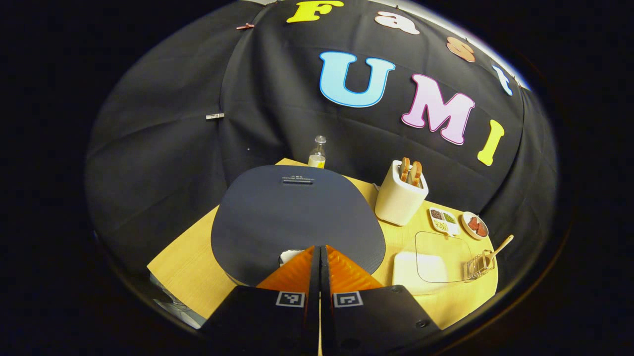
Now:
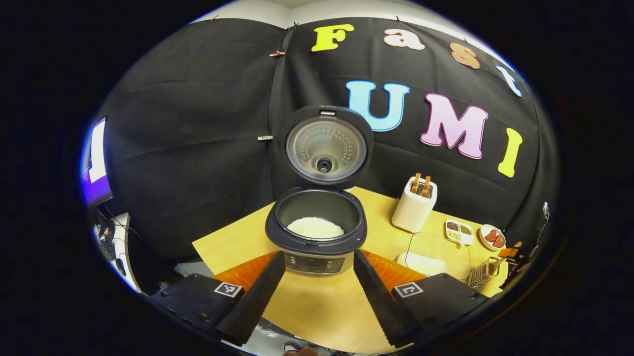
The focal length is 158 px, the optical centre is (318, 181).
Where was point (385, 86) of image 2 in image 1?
[368, 60]
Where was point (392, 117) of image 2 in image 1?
[372, 93]
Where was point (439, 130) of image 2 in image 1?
[423, 112]
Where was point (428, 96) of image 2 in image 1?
[415, 76]
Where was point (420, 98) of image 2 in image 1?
[406, 77]
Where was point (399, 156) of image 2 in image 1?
[375, 136]
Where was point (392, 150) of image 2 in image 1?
[368, 128]
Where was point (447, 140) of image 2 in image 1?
[430, 123]
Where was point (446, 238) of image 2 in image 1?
[433, 229]
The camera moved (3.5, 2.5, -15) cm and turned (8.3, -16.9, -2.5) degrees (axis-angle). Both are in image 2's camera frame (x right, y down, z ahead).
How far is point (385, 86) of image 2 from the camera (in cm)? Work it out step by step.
Same point in image 1: (368, 60)
Lens distortion: too large to triangulate
Estimated depth ≈ 59.8 cm
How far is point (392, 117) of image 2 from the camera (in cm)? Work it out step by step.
Same point in image 1: (372, 93)
Lens distortion: too large to triangulate
Estimated depth ≈ 65.3 cm
